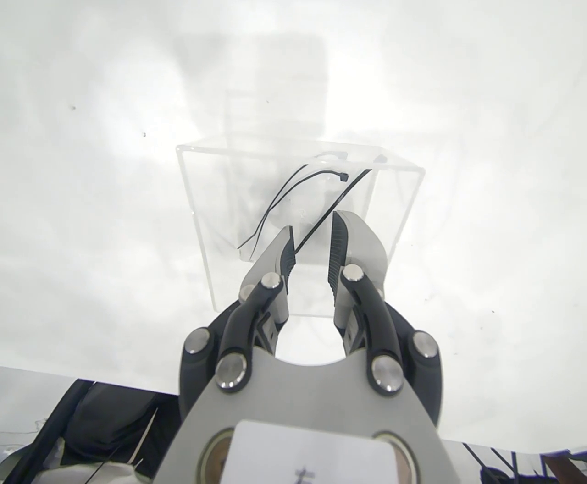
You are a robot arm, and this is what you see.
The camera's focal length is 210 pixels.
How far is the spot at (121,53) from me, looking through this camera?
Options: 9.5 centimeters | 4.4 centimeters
9.5 centimeters
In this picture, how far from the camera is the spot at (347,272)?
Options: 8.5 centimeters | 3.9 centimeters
8.5 centimeters
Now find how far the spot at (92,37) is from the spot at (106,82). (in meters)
0.017 meters
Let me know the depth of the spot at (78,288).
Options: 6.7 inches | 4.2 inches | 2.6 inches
6.7 inches
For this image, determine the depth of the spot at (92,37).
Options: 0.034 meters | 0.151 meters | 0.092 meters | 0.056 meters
0.092 meters
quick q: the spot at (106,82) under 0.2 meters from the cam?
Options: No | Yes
Yes
